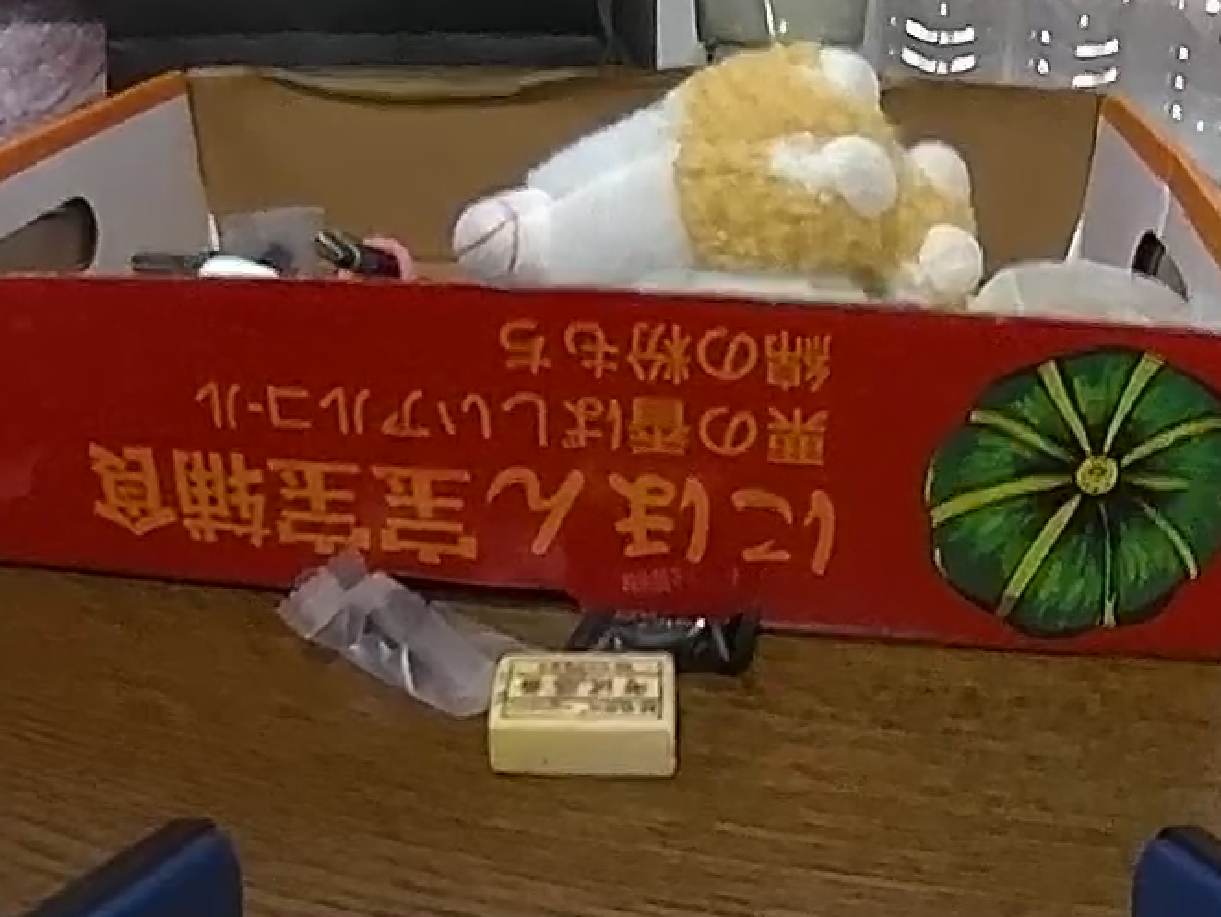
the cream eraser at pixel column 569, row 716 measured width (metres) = 0.03
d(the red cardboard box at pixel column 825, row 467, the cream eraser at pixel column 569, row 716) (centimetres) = 6
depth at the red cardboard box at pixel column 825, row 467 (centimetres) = 25
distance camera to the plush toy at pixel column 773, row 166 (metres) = 0.31
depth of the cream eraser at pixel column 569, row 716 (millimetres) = 228
